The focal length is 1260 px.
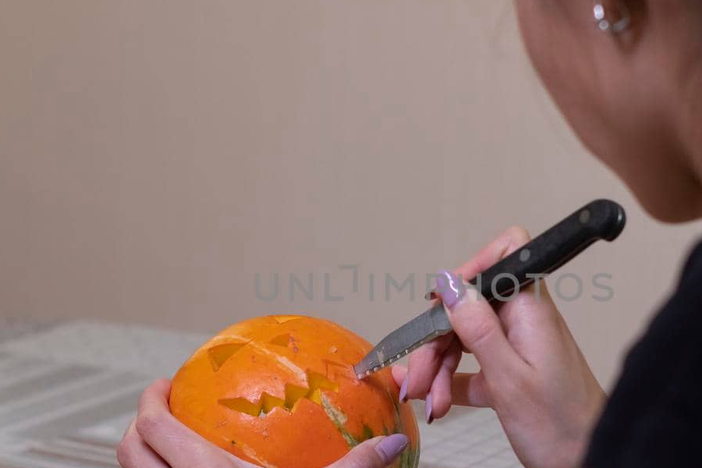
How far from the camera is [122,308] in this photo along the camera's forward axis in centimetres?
297

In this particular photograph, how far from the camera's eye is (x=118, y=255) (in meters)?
2.96

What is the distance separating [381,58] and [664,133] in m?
1.86

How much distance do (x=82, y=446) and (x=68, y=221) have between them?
1.72 meters

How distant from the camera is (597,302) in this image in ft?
7.74

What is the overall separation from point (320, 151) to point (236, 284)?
0.37 meters

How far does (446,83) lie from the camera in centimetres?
244

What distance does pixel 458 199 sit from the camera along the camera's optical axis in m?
2.47

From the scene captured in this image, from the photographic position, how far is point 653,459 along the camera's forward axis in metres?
0.48

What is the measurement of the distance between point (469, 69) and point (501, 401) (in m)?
1.48

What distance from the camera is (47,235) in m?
3.07

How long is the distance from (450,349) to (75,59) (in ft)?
6.87

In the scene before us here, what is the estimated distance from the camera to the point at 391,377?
40.4 inches

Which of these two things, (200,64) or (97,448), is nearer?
(97,448)

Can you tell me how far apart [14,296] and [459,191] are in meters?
1.28

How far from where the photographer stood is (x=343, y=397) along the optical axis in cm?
96

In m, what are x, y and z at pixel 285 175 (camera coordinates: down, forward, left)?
(-0.12, 2.68, 0.14)

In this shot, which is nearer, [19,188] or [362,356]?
[362,356]

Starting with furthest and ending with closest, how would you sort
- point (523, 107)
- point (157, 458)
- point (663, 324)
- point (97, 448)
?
point (523, 107), point (97, 448), point (157, 458), point (663, 324)

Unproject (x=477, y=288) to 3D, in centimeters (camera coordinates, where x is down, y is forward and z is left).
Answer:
(4, 101, -10)

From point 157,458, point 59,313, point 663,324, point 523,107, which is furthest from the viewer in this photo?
point 59,313

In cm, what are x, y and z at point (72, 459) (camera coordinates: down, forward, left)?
(24, 133, 29)

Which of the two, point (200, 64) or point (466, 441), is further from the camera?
point (200, 64)
